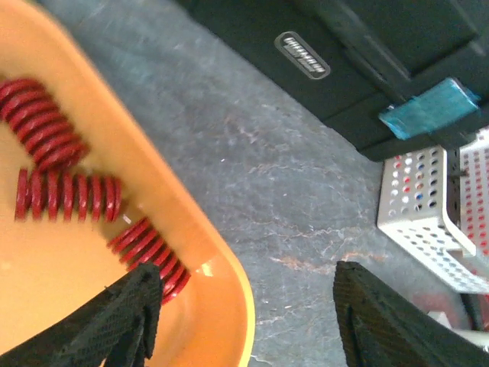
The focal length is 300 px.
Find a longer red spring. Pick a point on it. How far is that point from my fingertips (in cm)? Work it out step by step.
Where the fingertips would meet: pixel (251, 291), depth ≈ 9.5 cm
Longer red spring: pixel (31, 112), depth ≈ 17.0 cm
Forward = object depth - fingertip depth = 17.0 - 9.5 = 7.5 cm
Right of the fingertips ≈ -12.7 cm
Down from the fingertips ≈ -7.6 cm
Total distance = sqrt(forward^2 + right^2 + down^2) = sqrt(7.5^2 + (-12.7)^2 + (-7.6)^2) = 16.6 cm
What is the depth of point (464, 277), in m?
0.39
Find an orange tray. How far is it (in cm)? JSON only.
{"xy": [56, 264], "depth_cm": 17.9}
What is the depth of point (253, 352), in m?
0.23
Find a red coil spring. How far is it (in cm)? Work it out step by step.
Location: (141, 245)
Edges: (126, 230), (176, 295)
Size in the image = sqrt((176 - 126)^2 + (295 - 230)^2) = 82 px
Real size ≈ 5.1 cm
Distance from the camera = focal length * real size / size in the image = 300 * 5.1 / 82 = 18.7 cm
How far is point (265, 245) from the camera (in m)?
0.27
